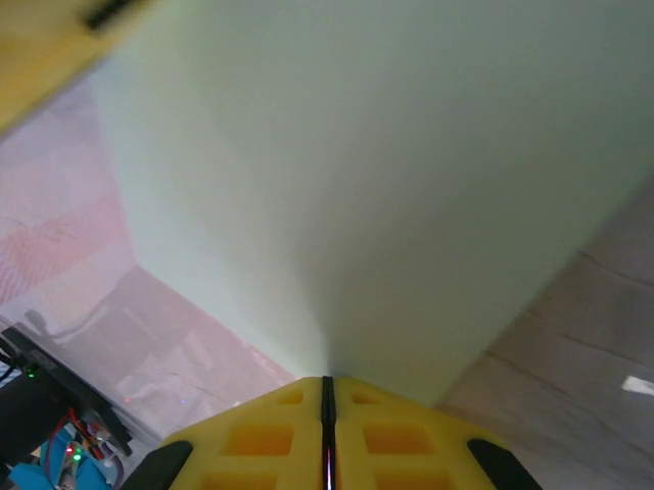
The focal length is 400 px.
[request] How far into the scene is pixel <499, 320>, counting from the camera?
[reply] approx. 5.7 cm
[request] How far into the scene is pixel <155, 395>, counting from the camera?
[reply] approx. 20.3 cm
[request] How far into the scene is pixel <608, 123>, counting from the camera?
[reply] approx. 3.8 cm
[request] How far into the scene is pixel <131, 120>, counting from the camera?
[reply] approx. 8.5 cm
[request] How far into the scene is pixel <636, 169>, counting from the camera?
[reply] approx. 3.9 cm
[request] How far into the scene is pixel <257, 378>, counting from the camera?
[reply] approx. 11.8 cm
